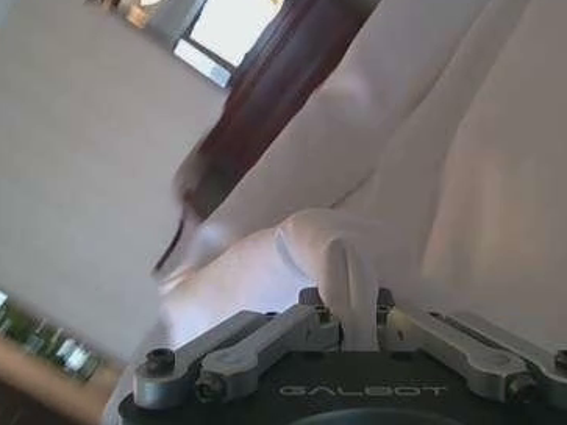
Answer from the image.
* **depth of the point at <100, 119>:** 3815 millimetres
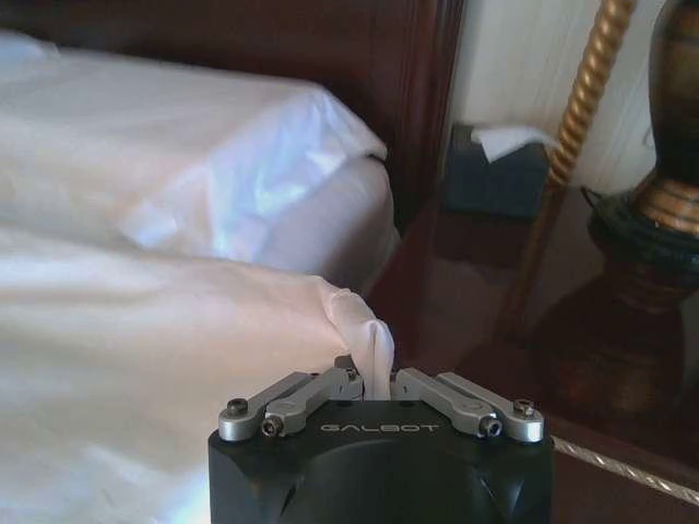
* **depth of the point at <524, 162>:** 552 millimetres
